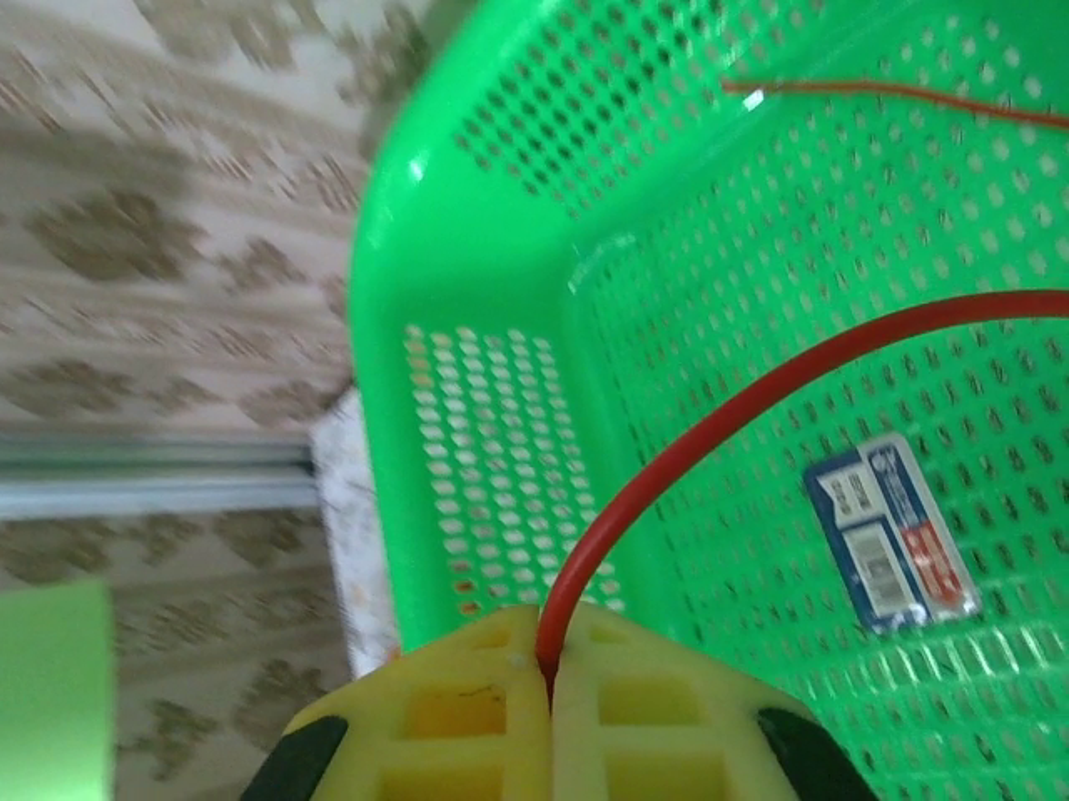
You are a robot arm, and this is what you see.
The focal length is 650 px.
| the small tag overall length | 2 in |
| deeper object, the green basket vs the small tag | the green basket |
| line length the green basket seen at (603, 237) to the small tag seen at (904, 571) | 7 in |
